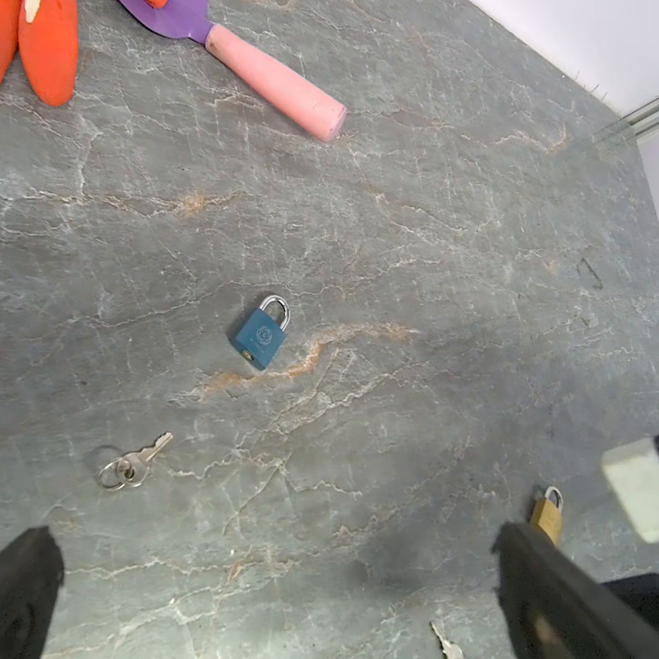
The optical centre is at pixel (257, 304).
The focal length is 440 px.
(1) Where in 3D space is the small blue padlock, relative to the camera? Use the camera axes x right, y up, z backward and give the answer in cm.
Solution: [-0.6, -1.9, -25.1]
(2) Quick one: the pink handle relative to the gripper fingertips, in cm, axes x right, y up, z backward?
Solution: [1.9, 17.7, -19.6]
